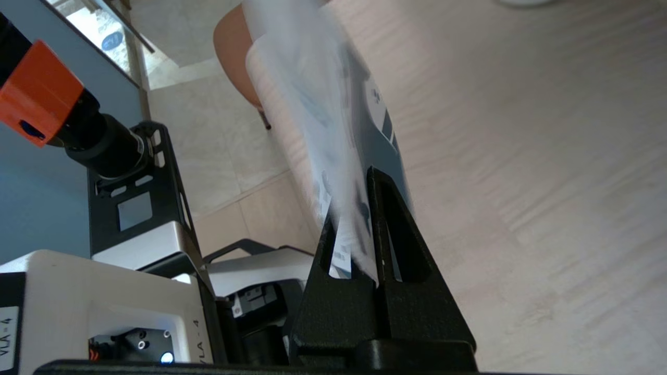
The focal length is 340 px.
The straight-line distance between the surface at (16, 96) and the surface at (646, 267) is 59 centimetres.
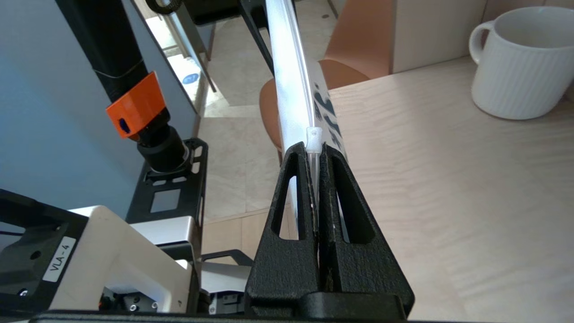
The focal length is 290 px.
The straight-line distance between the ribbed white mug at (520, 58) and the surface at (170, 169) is 61 centimetres.
